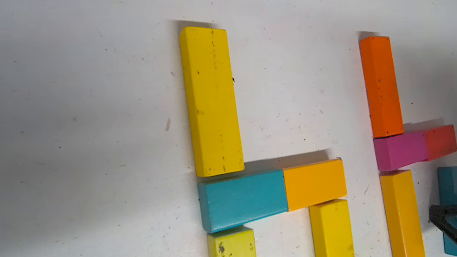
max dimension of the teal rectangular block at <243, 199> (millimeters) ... 61
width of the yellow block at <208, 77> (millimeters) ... 31
